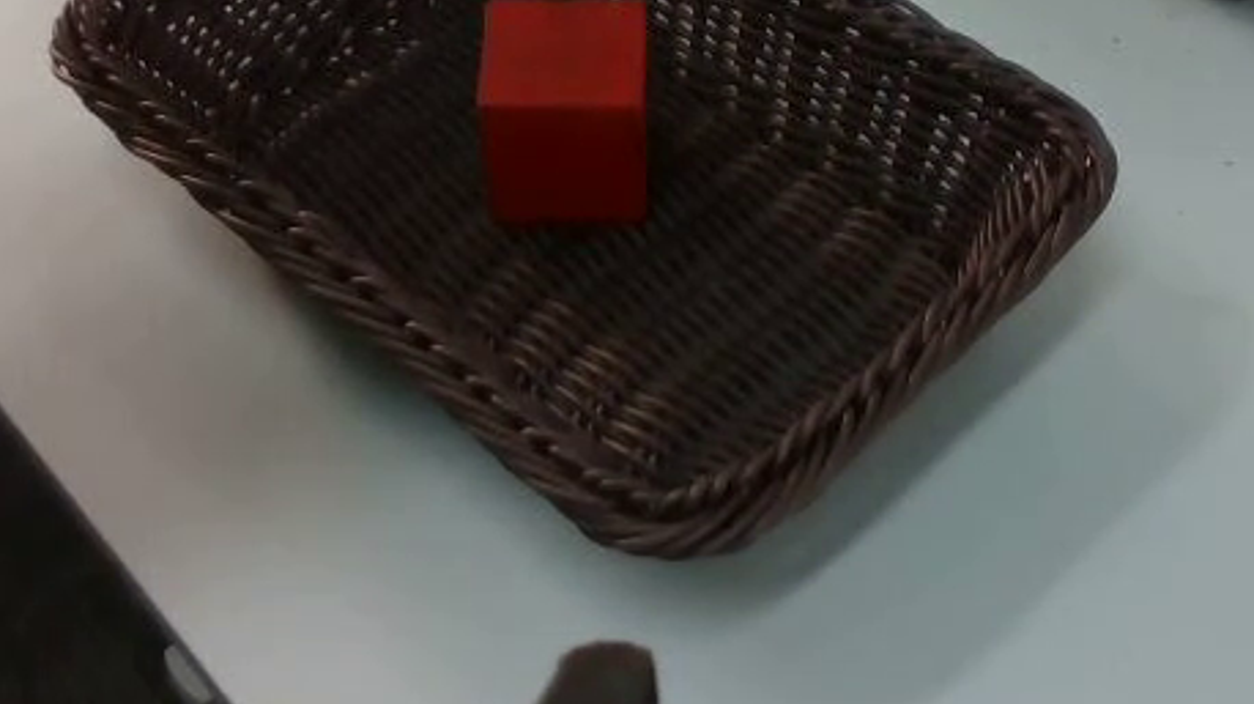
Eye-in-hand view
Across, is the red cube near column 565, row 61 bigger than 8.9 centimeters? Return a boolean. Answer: false
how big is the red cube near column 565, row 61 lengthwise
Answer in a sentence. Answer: It comes to about 6.6 centimeters.
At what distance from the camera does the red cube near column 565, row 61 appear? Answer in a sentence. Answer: That's 49.1 centimeters.
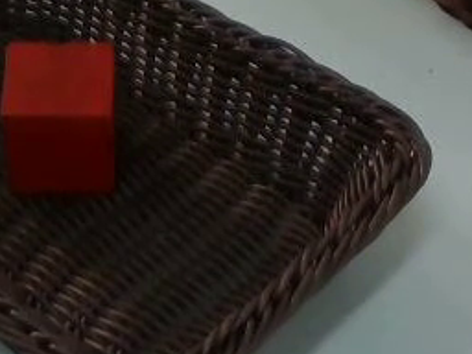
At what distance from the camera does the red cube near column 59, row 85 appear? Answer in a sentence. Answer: That's 49.1 centimeters.
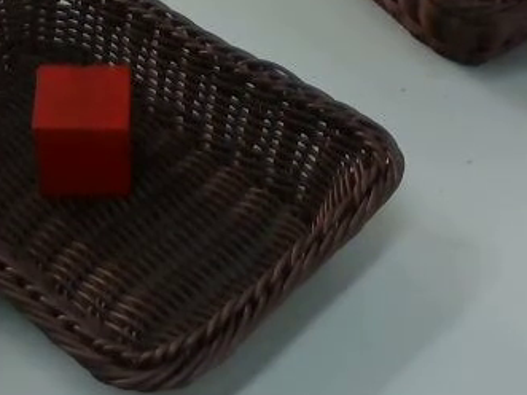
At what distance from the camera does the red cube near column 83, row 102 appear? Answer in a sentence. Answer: That's 49.1 centimeters.
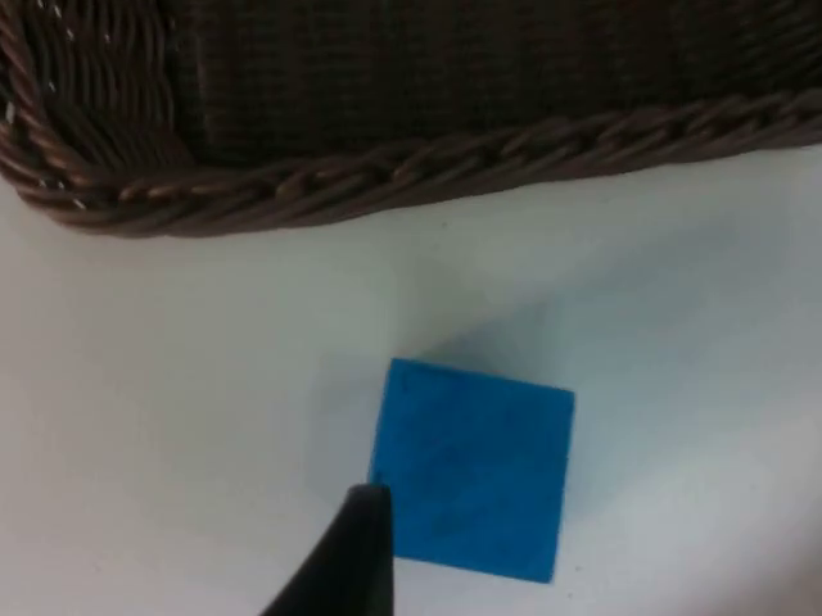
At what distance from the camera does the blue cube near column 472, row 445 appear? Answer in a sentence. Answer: That's 19.9 centimeters.
